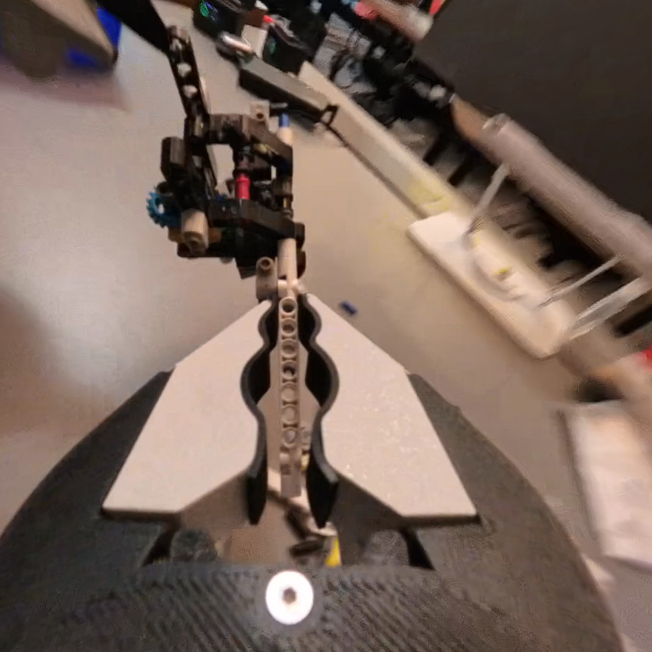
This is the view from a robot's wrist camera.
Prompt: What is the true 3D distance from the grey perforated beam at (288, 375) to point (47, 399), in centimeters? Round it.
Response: approx 14 cm

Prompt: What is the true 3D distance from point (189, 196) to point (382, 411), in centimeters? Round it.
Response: approx 9 cm

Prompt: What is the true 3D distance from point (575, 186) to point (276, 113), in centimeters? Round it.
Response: approx 28 cm

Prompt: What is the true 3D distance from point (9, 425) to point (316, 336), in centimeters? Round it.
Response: approx 16 cm

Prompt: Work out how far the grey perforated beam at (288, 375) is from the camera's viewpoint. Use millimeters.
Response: It's about 126 mm away.

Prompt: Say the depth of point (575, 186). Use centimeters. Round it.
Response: Depth: 37 cm.

